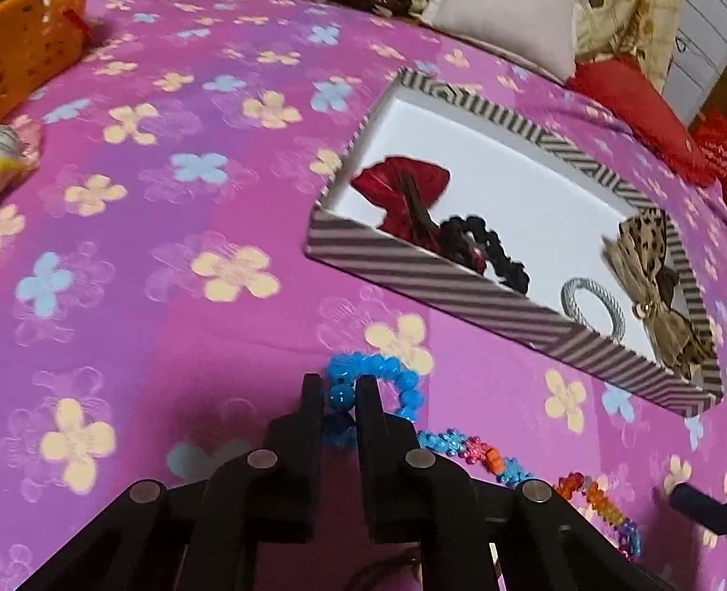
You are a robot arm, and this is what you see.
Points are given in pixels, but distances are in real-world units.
- Distance (point <602, 273>, point <161, 77>): 43.0 cm
- Distance (point <90, 491>, point <473, 76>): 56.3 cm
- Distance (point <104, 266>, point <229, 49>): 30.7 cm
